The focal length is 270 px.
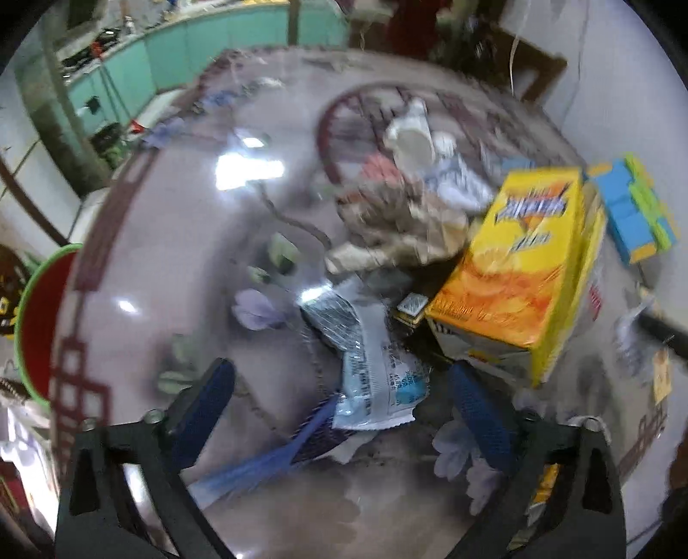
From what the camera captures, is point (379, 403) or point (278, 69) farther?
point (278, 69)

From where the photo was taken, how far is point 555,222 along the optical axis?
0.322ft

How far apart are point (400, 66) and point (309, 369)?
580mm

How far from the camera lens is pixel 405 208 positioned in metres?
0.131

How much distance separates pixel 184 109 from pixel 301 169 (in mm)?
236

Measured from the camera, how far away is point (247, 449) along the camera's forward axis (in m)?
0.128

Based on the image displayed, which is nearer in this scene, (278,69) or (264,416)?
(264,416)

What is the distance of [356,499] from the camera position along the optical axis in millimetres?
120

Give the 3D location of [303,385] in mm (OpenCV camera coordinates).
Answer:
(-21, 61, 149)

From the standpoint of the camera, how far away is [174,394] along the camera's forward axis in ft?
0.440

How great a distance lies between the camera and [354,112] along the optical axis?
279 millimetres

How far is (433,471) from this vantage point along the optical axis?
0.131 metres

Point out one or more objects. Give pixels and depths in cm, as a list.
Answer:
- flat white-and-blue wrapper [369, 366]: 13.9 cm

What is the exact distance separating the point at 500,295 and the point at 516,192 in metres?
0.081

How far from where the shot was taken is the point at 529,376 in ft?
0.283

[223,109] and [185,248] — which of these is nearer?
[185,248]

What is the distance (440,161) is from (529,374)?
170 mm

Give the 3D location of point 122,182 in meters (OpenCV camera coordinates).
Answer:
(-0.238, -0.110, 0.201)
